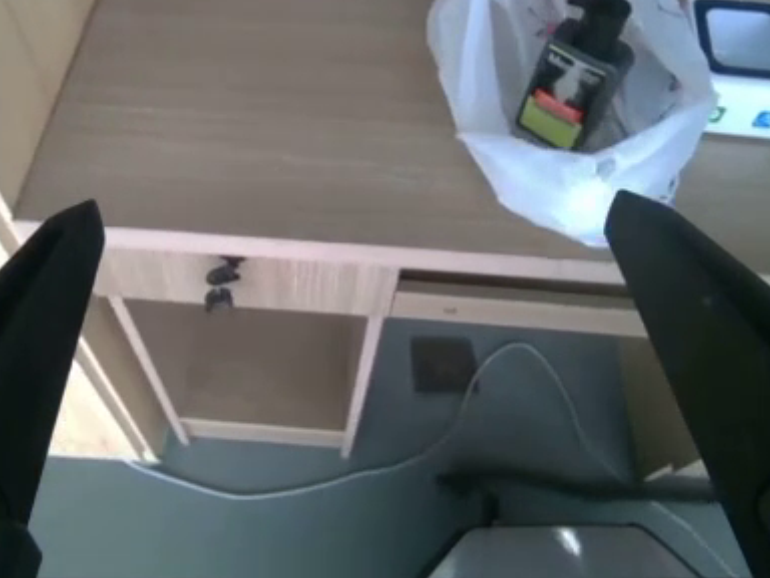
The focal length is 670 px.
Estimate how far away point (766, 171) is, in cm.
55.4
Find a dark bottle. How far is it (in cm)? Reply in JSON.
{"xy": [586, 57], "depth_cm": 48.7}
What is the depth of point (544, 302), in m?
0.59
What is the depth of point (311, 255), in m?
0.52
